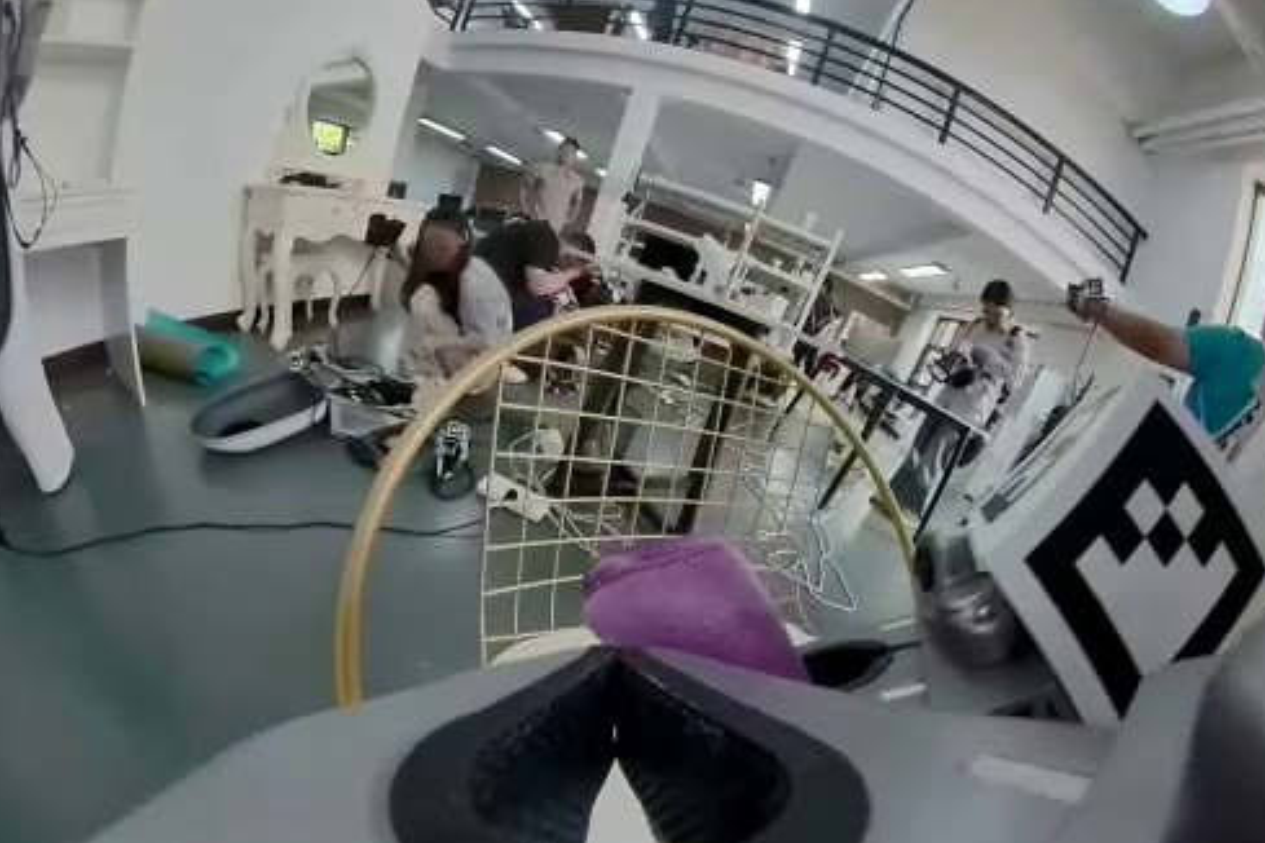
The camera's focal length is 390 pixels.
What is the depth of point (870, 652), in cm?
13.1
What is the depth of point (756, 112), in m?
2.554
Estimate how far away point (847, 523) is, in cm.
174.2
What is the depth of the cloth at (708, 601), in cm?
16.5
